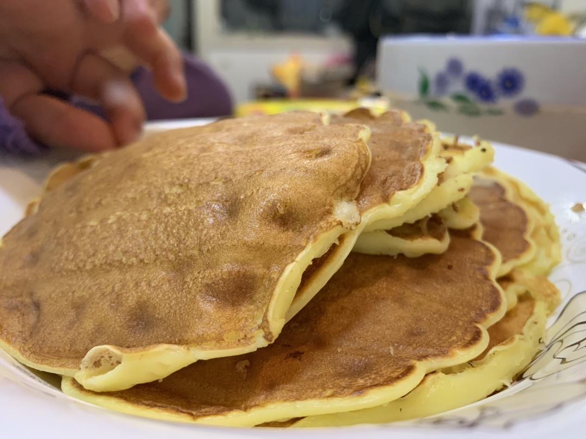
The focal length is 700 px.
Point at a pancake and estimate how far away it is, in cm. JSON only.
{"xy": [339, 345], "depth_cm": 19.9}
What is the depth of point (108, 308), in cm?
19.8
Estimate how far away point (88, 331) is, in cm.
19.7
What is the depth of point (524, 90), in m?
0.30
